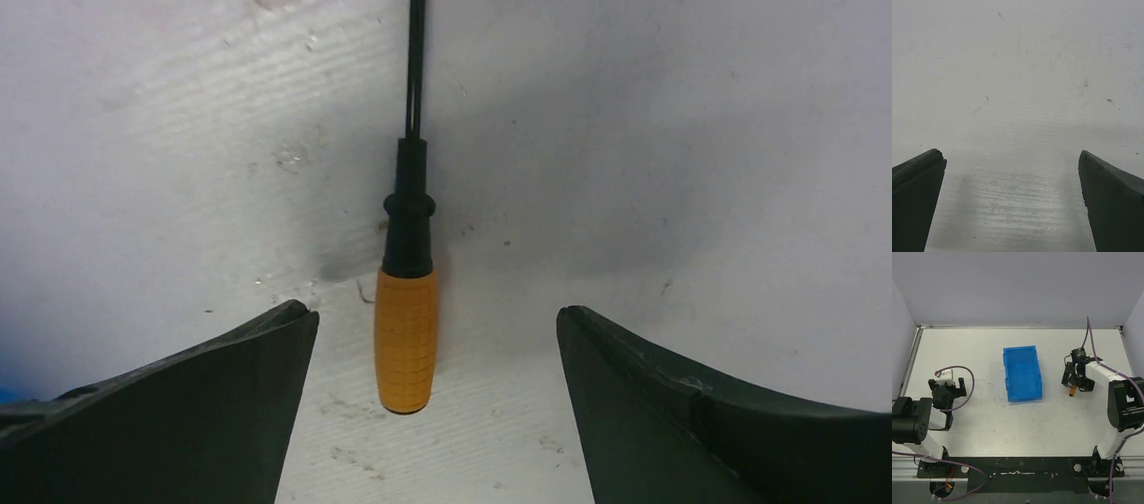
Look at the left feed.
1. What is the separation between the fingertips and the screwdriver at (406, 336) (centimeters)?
1.3
